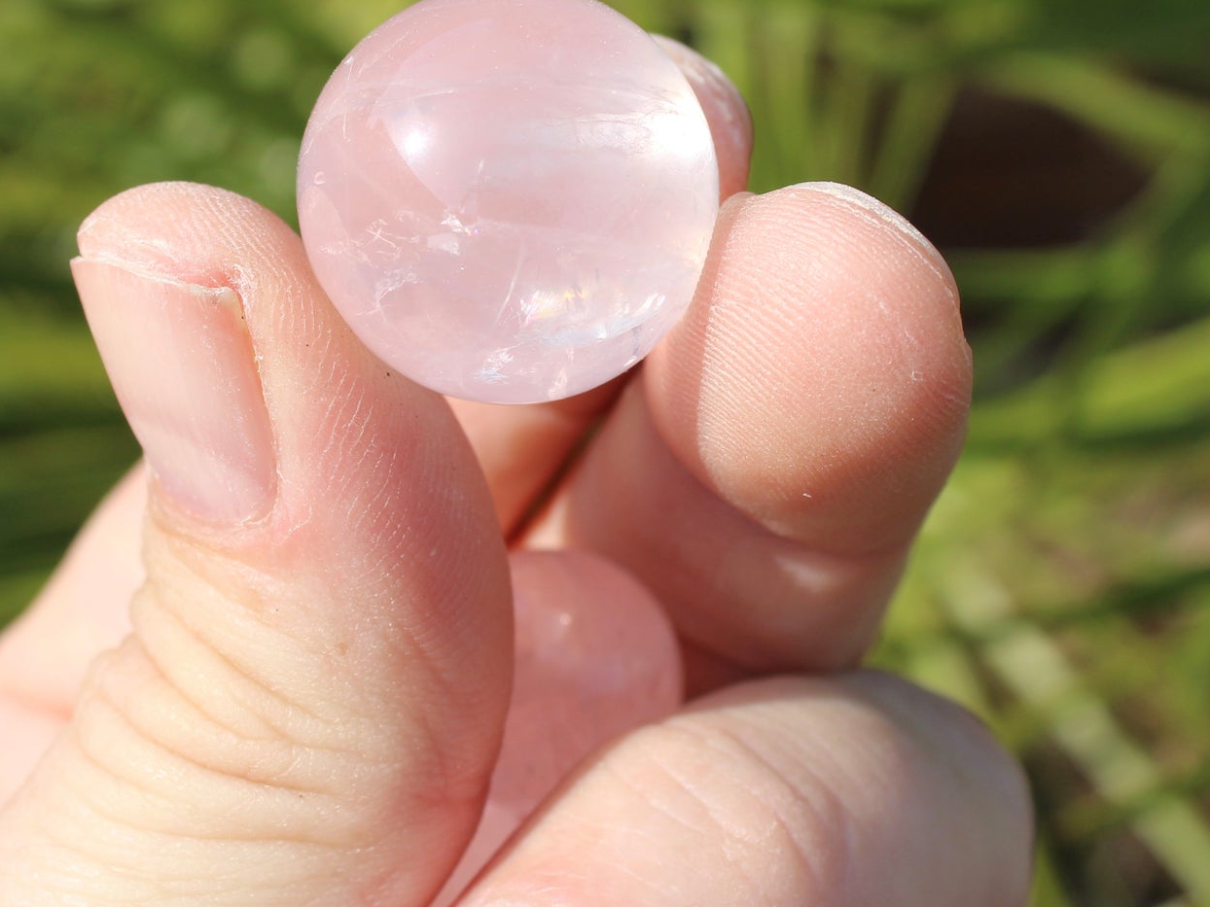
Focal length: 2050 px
For a 40mm opening, is the pink crystal sphere located at [509, 192] narrow enough? Reply YES or NO.
YES
Camera distance of the pink crystal sphere located at [509, 192]? (Unit: mm) No need to be exact.
approx. 105mm
